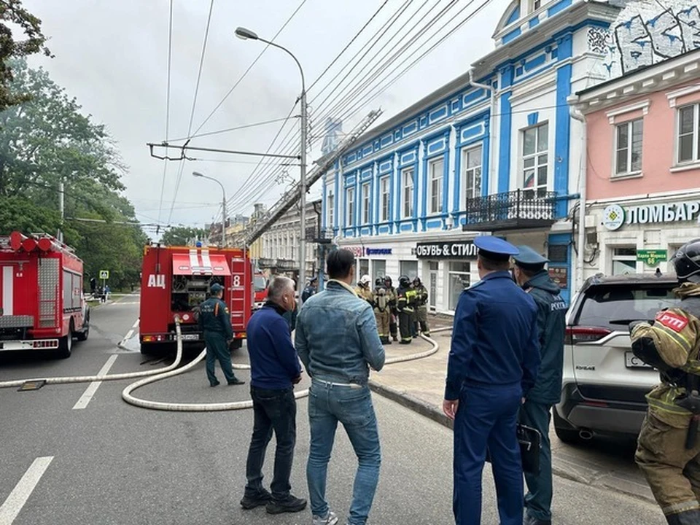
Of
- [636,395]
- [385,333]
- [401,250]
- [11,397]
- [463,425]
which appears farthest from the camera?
[401,250]

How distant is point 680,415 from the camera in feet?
9.13

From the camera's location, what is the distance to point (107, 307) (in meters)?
33.9

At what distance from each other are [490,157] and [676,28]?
6103mm

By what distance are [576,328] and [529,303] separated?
1693 millimetres

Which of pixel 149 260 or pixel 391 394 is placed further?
pixel 149 260

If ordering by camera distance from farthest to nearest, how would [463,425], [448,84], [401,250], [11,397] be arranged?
[401,250]
[448,84]
[11,397]
[463,425]

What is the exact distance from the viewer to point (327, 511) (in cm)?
342

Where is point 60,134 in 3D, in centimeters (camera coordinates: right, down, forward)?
(-1730, -764, 3045)

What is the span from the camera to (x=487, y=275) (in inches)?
124

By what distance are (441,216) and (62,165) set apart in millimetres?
21988

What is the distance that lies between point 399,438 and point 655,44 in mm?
13844

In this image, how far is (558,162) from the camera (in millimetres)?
14539

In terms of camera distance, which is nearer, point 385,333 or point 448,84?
point 385,333

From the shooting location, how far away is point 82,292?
14773mm

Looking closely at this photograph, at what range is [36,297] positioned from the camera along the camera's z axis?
9.82 m

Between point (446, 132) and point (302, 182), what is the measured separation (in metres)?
6.29

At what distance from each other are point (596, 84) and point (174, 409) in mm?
12785

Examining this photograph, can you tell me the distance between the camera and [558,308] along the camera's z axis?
11.6 feet

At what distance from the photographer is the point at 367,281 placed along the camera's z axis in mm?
12852

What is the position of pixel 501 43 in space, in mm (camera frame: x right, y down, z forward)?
(5024, -7275, 16938)

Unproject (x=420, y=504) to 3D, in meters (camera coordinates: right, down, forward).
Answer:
(0.55, 1.88, 3.95)

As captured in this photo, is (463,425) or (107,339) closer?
(463,425)
